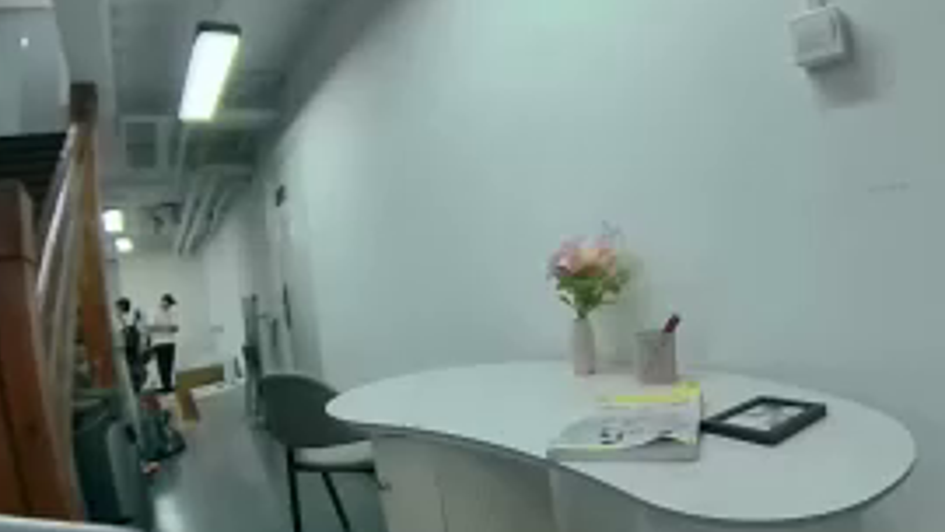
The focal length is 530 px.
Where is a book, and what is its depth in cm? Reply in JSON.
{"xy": [638, 425], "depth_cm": 73.2}
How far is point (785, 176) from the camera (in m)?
0.896
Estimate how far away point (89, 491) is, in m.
1.878
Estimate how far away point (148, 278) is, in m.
3.907
